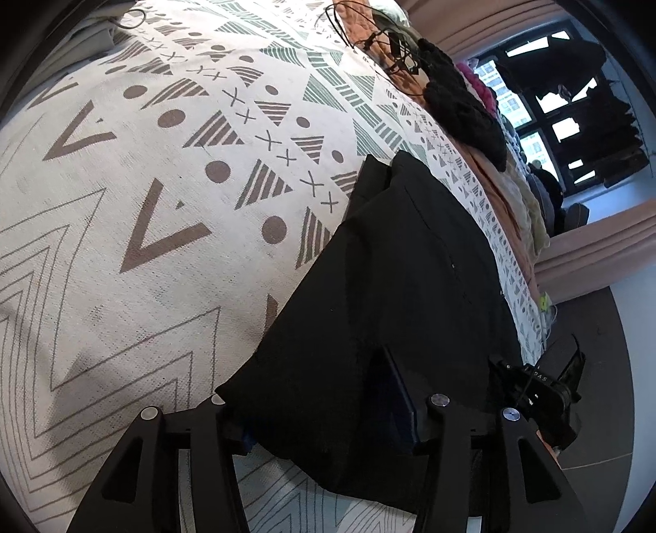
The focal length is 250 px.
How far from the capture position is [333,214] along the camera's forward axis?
18.1 cm

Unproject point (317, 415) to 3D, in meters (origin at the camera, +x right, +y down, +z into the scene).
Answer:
(-0.005, 0.057, 0.097)

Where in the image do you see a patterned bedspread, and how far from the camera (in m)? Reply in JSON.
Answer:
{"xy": [163, 184], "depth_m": 0.094}

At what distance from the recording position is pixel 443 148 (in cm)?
47.9

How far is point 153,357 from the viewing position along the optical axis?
78 millimetres

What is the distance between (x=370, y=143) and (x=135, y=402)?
0.32m

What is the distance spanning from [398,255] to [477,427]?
0.13m

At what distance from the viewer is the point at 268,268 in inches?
4.94

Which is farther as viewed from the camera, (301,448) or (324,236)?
(324,236)

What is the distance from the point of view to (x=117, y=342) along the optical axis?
69 mm

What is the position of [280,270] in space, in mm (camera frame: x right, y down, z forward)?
(-26, -7, 131)

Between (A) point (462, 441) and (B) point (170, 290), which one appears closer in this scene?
(A) point (462, 441)

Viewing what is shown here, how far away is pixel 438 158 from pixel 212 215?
521mm

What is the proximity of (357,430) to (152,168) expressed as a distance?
16.5 centimetres

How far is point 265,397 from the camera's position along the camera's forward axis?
3.42 inches

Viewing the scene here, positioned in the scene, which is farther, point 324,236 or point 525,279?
point 525,279

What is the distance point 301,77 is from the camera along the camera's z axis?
0.22 m

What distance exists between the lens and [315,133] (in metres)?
0.20
